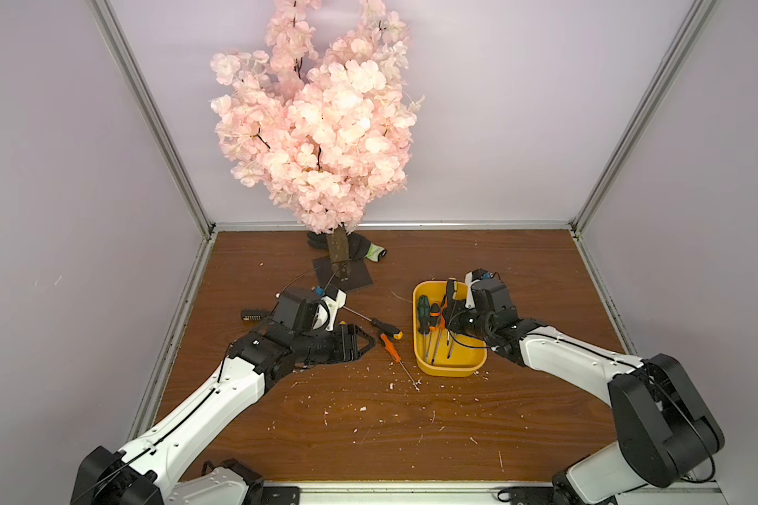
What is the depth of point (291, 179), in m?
0.677
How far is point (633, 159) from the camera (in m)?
1.021
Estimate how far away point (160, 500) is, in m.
0.402
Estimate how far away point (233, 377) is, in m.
0.533
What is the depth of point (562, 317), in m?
1.029
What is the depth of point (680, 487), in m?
0.775
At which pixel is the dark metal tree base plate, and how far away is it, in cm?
(358, 277), 111.3 cm
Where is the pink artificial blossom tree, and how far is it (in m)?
(327, 128), 0.623 m
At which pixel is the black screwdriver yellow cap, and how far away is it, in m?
(398, 336), 0.966 m
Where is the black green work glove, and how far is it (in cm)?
(360, 248), 115.5 cm
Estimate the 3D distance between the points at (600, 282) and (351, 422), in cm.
82.5
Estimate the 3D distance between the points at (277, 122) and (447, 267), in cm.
67.7
